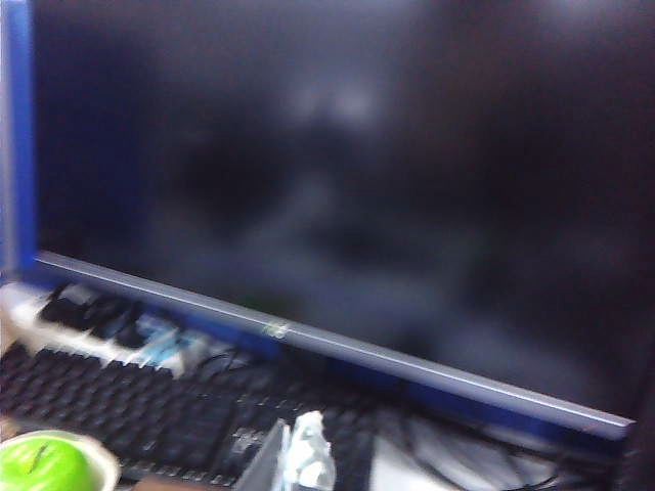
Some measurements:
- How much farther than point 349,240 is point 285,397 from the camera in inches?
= 3.2
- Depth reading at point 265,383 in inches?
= 20.2
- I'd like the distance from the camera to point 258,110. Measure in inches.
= 16.1
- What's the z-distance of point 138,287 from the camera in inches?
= 19.4
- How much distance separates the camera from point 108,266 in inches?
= 19.9
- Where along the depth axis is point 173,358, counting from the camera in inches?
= 22.6
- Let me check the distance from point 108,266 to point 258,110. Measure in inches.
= 9.7
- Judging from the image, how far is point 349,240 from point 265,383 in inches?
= 8.1
